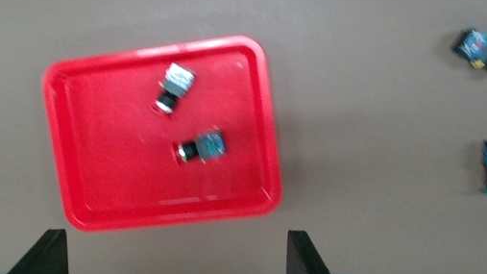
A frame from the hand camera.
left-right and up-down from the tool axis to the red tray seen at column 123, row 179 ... left: 11.3 centimetres; down: 10.2 centimetres
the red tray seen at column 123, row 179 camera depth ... 58.2 centimetres
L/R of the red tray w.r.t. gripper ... left
